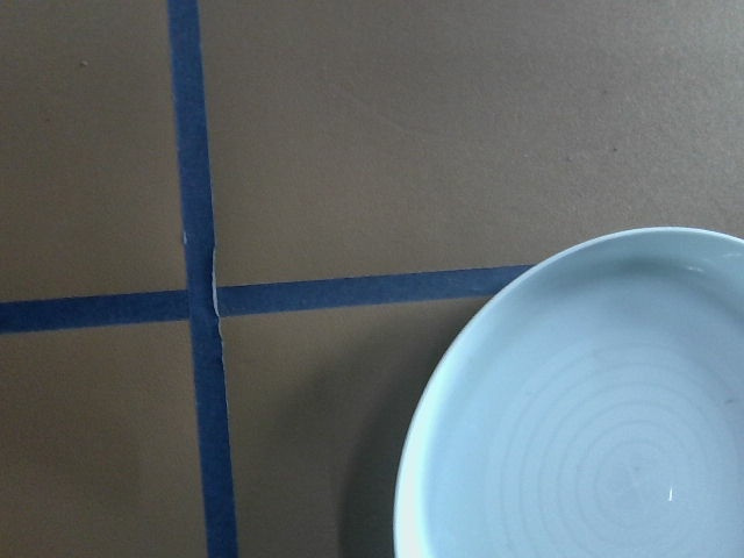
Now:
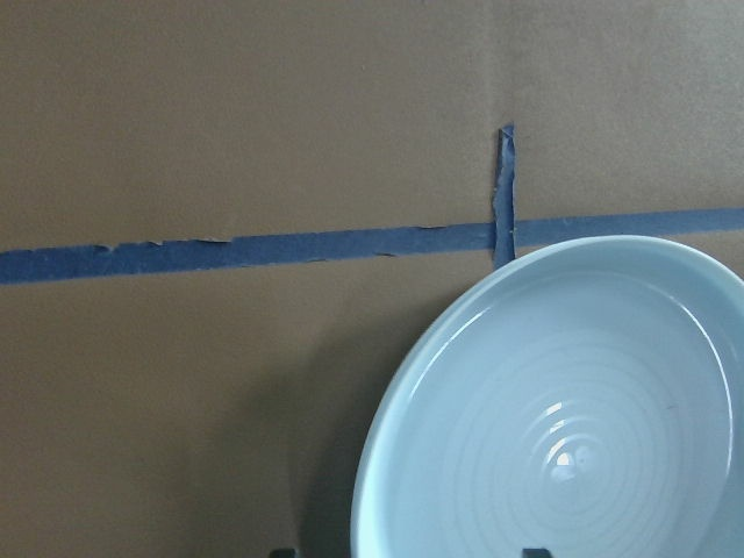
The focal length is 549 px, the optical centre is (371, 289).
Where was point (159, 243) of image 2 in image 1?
out of view
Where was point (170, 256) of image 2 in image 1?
out of view
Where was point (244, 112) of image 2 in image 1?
out of view
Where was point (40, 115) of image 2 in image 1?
out of view
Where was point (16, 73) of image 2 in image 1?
out of view
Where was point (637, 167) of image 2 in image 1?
out of view
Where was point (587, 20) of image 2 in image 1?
out of view
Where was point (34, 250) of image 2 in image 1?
out of view
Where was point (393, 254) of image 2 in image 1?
out of view
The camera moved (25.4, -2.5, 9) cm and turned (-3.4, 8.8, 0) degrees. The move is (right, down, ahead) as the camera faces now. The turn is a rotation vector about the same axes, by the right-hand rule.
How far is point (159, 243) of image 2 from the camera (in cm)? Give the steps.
Match in image 1: out of view, so can't triangulate
Estimated depth ≈ 16.6 cm
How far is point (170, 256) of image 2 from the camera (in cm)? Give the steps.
Match in image 1: out of view, so can't triangulate
Estimated depth ≈ 16.7 cm
